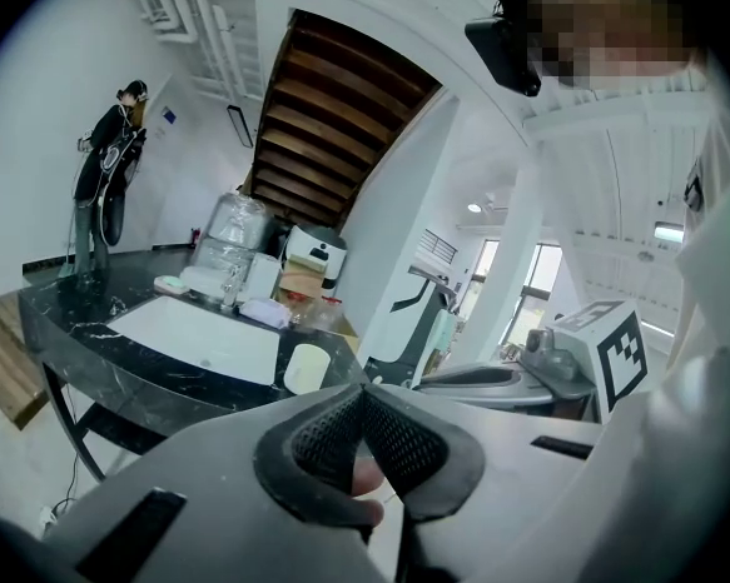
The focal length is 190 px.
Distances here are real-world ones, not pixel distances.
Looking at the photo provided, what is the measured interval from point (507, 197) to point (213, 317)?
447.8 cm

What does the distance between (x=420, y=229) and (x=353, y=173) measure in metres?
1.389

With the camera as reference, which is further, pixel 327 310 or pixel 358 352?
pixel 327 310

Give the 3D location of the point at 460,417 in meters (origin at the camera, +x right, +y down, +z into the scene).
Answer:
(0.038, 0.049, 0.062)

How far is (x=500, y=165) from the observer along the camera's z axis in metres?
2.375

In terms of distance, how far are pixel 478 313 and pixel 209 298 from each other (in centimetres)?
177.0

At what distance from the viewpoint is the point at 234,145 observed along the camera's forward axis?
258.7cm

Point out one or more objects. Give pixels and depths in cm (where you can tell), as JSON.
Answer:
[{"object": "cup", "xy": [308, 367], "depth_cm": 38.3}, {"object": "water jug", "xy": [229, 244]}, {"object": "white appliance", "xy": [316, 252], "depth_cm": 160.5}, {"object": "person", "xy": [110, 163]}]

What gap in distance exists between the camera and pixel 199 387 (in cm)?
25.9

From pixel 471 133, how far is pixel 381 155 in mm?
1658

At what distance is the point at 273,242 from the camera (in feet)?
7.392

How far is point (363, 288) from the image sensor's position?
1431 mm

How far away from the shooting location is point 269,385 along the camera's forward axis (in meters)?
0.368

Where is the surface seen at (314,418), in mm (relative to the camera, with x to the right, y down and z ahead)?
(-19, 50, 65)

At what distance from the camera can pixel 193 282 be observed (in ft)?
3.365

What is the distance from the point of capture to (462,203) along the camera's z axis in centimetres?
391.9

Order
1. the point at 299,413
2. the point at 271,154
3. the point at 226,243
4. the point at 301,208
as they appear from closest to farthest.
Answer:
the point at 299,413 < the point at 226,243 < the point at 271,154 < the point at 301,208

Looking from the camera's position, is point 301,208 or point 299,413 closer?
point 299,413
